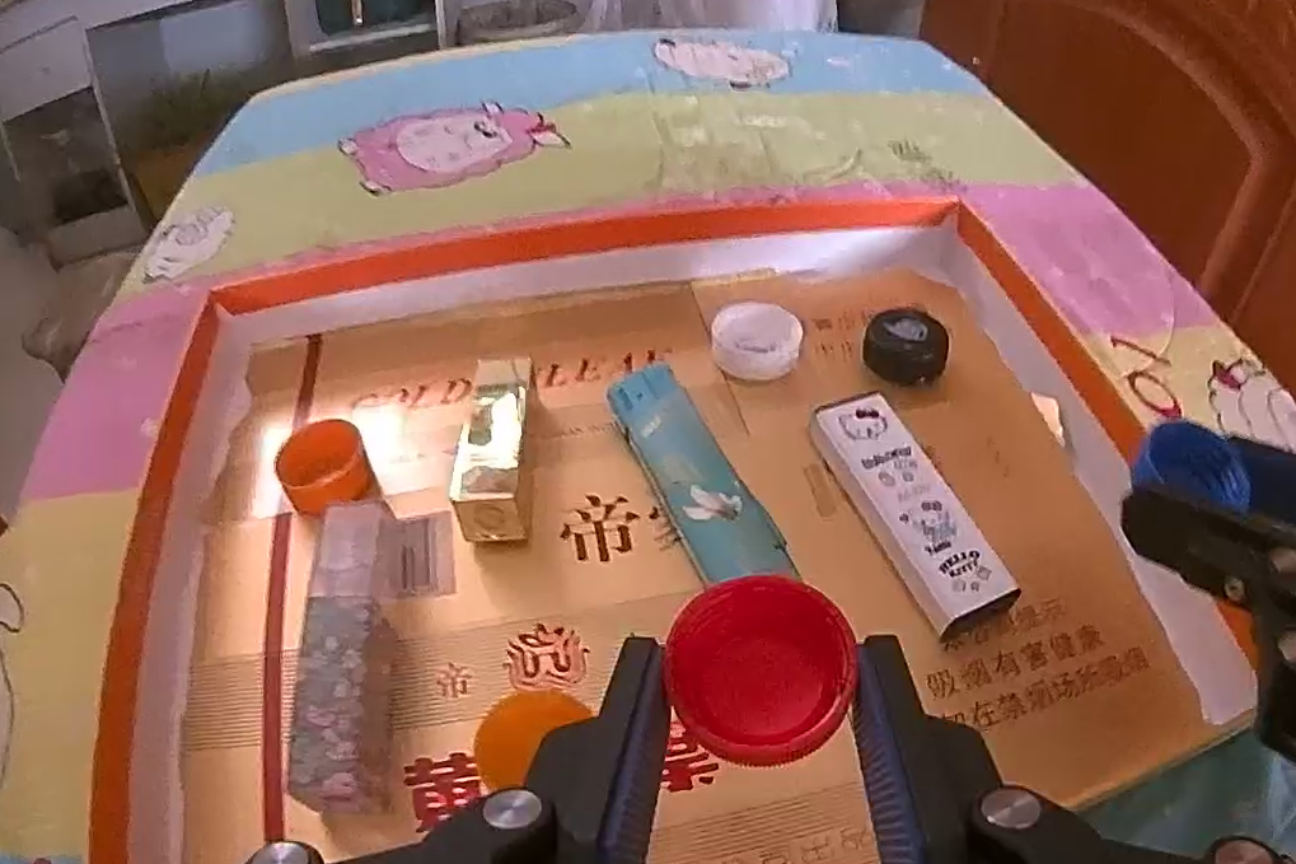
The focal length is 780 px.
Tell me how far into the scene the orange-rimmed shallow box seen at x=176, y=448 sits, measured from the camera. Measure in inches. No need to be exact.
8 in
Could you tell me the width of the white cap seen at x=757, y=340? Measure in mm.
31 mm
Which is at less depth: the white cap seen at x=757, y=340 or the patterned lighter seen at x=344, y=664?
the patterned lighter
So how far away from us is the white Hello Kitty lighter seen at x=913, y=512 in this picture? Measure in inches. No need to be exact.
8 in
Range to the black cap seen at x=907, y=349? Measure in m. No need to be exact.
0.26 m
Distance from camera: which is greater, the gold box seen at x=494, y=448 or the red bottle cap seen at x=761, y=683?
the gold box
